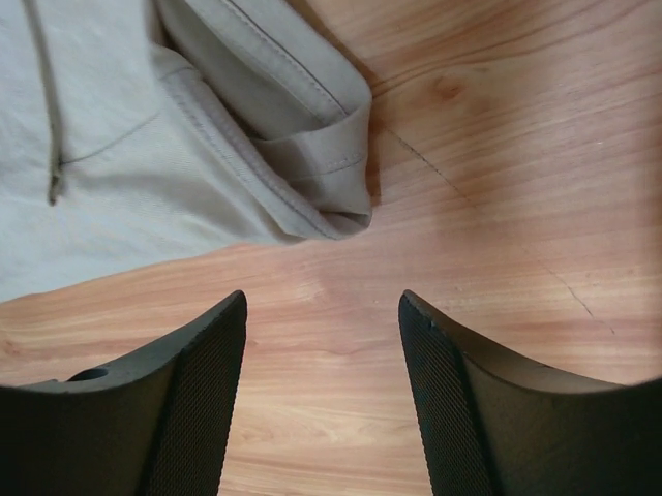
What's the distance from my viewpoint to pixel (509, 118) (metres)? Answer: Approx. 0.133 metres.
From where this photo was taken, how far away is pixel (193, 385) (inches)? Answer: Approx. 3.5 inches.
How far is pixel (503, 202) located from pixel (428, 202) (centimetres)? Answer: Approx. 2.7 centimetres.
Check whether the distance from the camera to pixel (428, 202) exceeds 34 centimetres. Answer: No.
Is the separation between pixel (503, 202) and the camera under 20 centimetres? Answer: Yes.
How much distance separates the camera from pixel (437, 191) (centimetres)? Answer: Approx. 15.5 centimetres.
